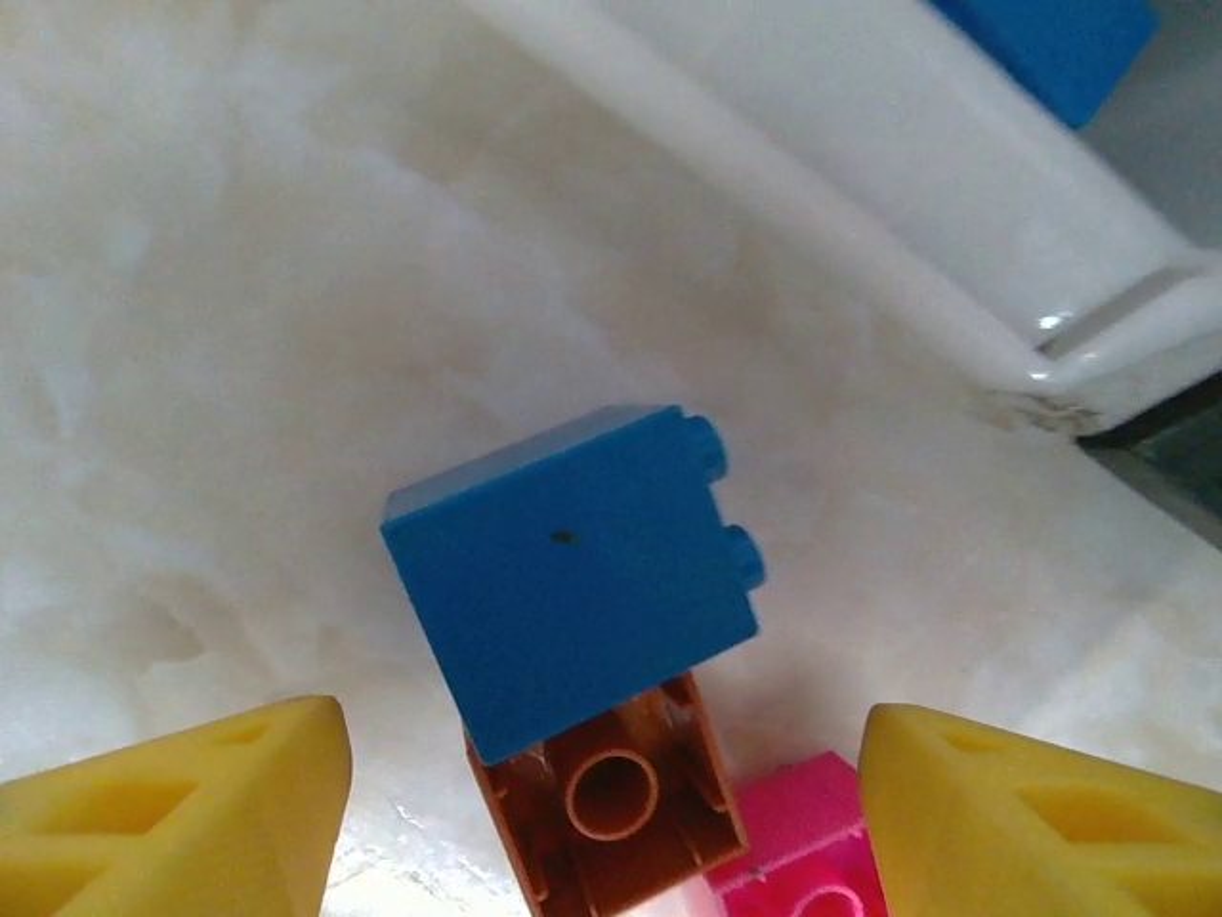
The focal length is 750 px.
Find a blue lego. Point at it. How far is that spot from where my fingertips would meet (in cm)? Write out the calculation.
Where the fingertips would meet: pixel (604, 739), depth ~ 9.4 cm
Blue lego: pixel (575, 572), depth ~ 9.0 cm
Ahead = object depth - fingertip depth = 9.0 - 9.4 = -0.4 cm
Right of the fingertips ~ -0.3 cm
Down from the fingertips ~ -2.1 cm
Distance = sqrt(ahead**2 + right**2 + down**2) = sqrt((-0.4)**2 + (-0.3)**2 + (-2.1)**2) = 2.2 cm
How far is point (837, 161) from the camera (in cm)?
8.9
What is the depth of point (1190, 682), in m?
0.156
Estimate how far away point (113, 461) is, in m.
0.105
